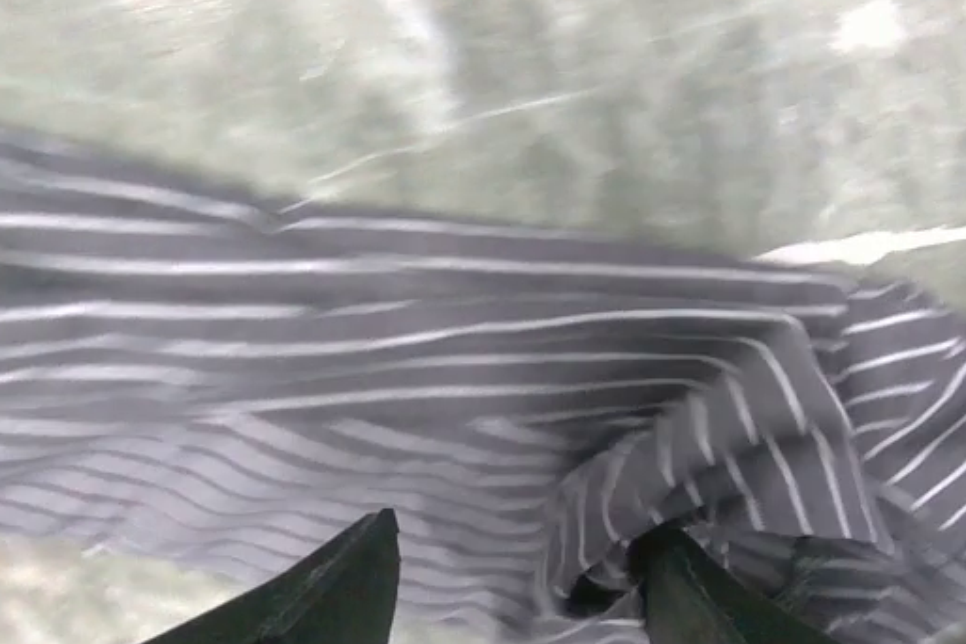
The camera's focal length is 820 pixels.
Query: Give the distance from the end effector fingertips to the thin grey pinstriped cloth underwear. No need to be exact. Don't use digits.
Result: nine centimetres
